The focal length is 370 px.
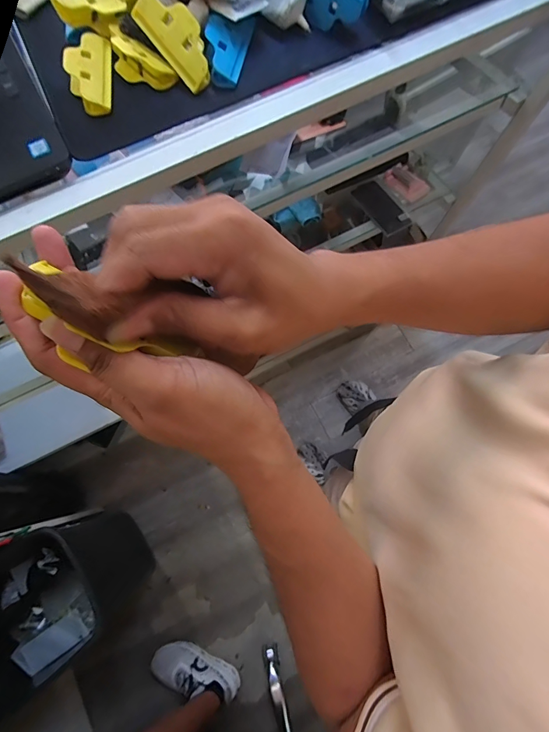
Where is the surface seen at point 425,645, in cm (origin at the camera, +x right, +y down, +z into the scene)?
(8.1, 15.2, 19.8)

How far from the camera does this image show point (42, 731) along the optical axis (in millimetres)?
993

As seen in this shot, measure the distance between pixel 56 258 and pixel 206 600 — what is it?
137.2cm

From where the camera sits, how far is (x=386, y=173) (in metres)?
0.91

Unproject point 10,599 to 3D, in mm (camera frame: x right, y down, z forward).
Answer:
(-701, 620, 938)

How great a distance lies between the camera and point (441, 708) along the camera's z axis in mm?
175

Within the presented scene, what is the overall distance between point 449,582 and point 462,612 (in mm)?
15

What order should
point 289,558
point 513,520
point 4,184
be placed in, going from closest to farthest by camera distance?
1. point 513,520
2. point 289,558
3. point 4,184

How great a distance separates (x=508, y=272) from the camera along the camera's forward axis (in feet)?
0.84

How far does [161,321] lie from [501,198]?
1.85 metres

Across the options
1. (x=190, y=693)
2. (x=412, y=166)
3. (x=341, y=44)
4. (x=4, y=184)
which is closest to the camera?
(x=4, y=184)

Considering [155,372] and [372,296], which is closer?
[155,372]

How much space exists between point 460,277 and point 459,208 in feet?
5.16

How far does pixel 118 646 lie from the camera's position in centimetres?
117.3

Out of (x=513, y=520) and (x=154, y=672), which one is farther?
(x=154, y=672)

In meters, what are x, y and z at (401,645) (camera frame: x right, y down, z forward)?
(0.077, 0.169, 0.221)

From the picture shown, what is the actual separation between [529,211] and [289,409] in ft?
4.44

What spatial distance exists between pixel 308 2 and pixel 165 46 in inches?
6.67

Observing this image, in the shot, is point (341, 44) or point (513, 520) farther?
point (341, 44)

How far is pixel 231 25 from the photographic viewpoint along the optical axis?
40.1cm

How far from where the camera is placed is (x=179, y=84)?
407mm

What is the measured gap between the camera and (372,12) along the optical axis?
1.375ft

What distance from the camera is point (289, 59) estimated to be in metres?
0.42
